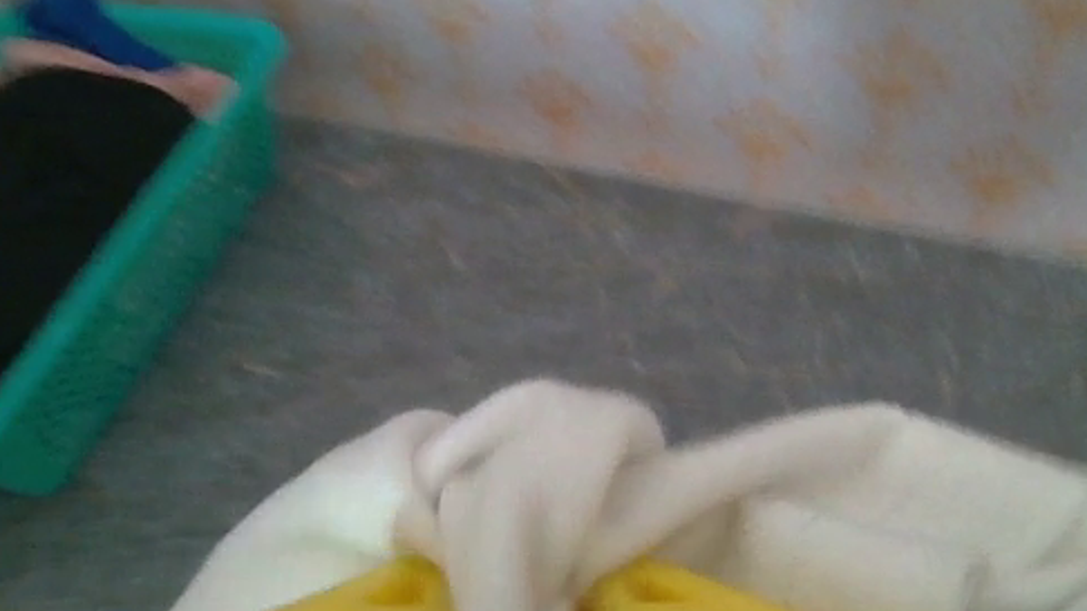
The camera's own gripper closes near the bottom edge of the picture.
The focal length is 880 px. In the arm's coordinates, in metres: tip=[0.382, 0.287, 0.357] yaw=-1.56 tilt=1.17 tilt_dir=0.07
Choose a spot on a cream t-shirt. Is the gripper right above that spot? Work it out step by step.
Cream t-shirt: at (544, 511)
Spot straight below the gripper: (533, 585)
Offset right in the picture ≈ 0.003 m
Offset up in the picture ≈ 0.003 m
Picture right, in the arm's axes = (cos(yaw), sin(yaw)) = (cos(-1.56), sin(-1.56)) = (0.011, -1.000)
Picture up, in the arm's axes = (-sin(yaw), cos(yaw)) = (1.000, 0.011)
Move = offset right * picture right + offset up * picture up = 0.003 * (0.011, -1.000) + 0.003 * (1.000, 0.011) = (0.003, -0.003) m
New position = tip + move = (0.382, 0.287) + (0.003, -0.003) = (0.385, 0.284) m
Distance to move = sqrt(0.003^2 + (-0.003)^2) = 0.004 m
Lined up (within 0.02 m)? 0.004 < 0.02, so yes
